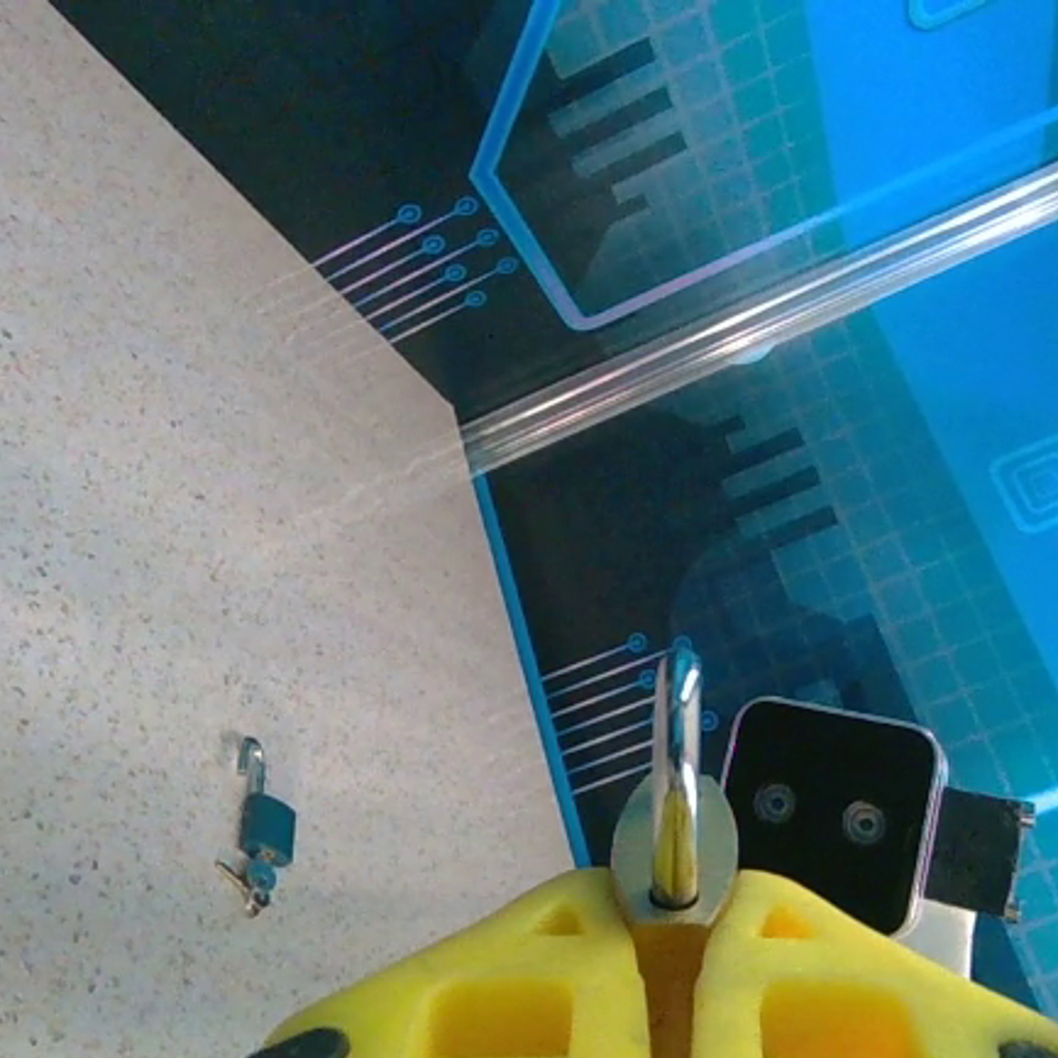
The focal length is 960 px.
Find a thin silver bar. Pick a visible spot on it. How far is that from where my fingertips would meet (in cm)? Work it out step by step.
Where the fingertips would meet: at (667, 934), depth ≈ 9.3 cm
Thin silver bar: at (680, 678), depth ≈ 8.3 cm
Ahead = object depth − fingertip depth = 8.3 − 9.3 = -1.0 cm
Right of the fingertips ≈ 0.1 cm
Down from the fingertips ≈ -2.6 cm
Straight-line distance = √(ahead² + right² + down²) = √((-1.0)² + 0.1² + (-2.6)²) = 2.8 cm
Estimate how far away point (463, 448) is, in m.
0.92
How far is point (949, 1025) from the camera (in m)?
0.06
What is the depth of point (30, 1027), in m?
0.28
